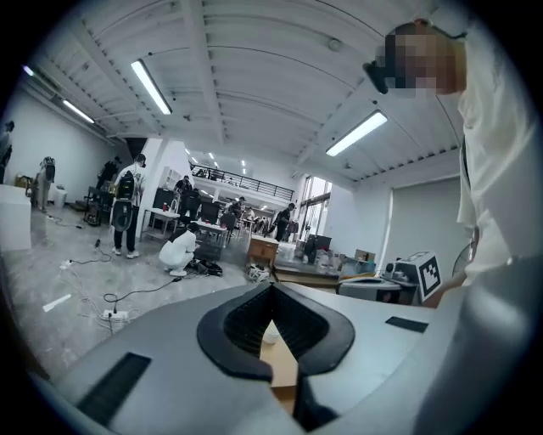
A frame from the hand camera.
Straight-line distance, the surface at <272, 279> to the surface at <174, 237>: 7 feet.
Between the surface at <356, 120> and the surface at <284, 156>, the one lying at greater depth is the surface at <284, 156>.
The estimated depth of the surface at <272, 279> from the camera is 9 feet.
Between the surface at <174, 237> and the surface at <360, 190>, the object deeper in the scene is the surface at <360, 190>.
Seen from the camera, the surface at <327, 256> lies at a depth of 12 feet.
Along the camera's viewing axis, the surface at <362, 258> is 10 feet out.
